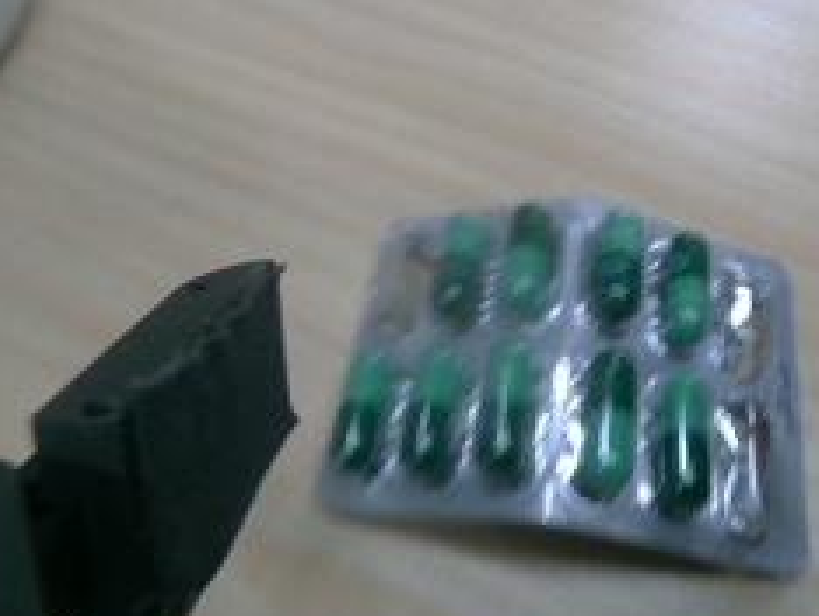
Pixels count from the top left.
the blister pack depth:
12cm
